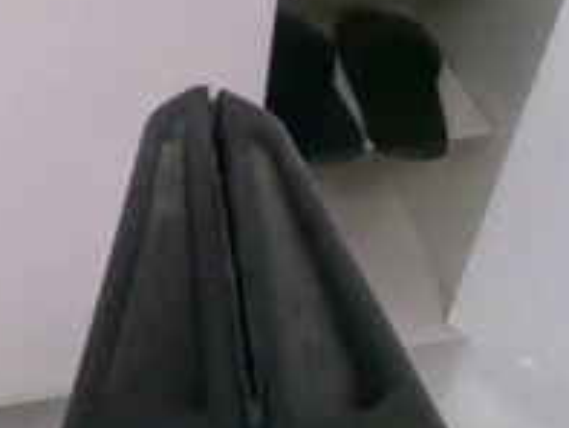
What's the length of the vector from the surface at [18, 39] to the surface at [365, 91]? Round it. Answer in a sentence.
=> The actual distance between the surface at [18, 39] and the surface at [365, 91] is close to 38 cm.
Where along the depth axis is the surface at [24, 287], counting from the camera? Round it. Answer in a sentence.
=> From where the picture was taken, the surface at [24, 287] is about 74 cm away.
Figure out whether the surface at [483, 82] or the surface at [547, 409] is nearer the camera. Answer in a sentence.
=> Out of the surface at [547, 409] and the surface at [483, 82], closest to the camera is the surface at [483, 82].
Based on this photo, what's the distance between the surface at [24, 287] and the surface at [547, 409]? Round it. Answer in a sentence.
=> The estimated distance from the surface at [547, 409] to the surface at [24, 287] is 62 cm.
For this image, determine the depth of the surface at [388, 276]. Round it. Answer in a sentence.
=> The range from the camera to the surface at [388, 276] is 100 cm.
What's the depth of the surface at [365, 91] in this frame? Round it. Answer in a sentence.
=> The camera sees the surface at [365, 91] at a depth of 88 cm.
is the surface at [394, 244] further away than 60 cm from cam
Reply YES or NO.
=> YES
